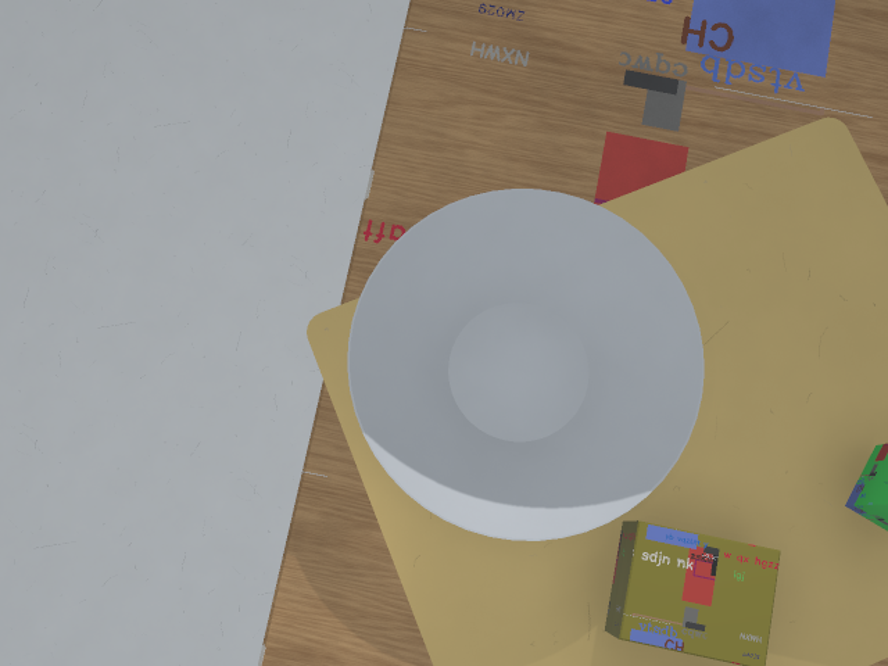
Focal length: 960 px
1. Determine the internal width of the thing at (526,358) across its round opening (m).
Approximately 0.175 metres.
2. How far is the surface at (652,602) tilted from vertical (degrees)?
Approximately 90 deg.
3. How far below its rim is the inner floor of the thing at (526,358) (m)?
Approximately 0.041 metres.
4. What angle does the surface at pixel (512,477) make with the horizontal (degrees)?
Approximately 38 deg.
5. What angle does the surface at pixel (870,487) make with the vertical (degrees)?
Approximately 0 deg.
